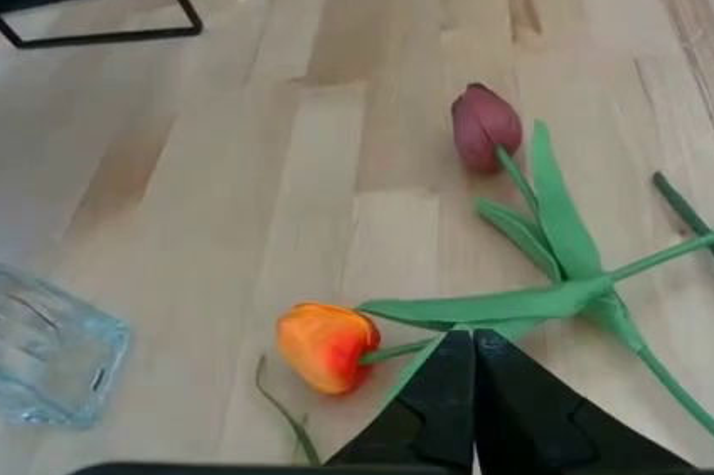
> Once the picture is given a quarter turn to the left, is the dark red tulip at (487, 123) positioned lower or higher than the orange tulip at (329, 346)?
higher
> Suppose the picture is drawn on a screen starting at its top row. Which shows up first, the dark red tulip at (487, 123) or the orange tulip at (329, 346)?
the dark red tulip
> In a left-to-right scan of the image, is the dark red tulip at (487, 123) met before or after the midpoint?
after
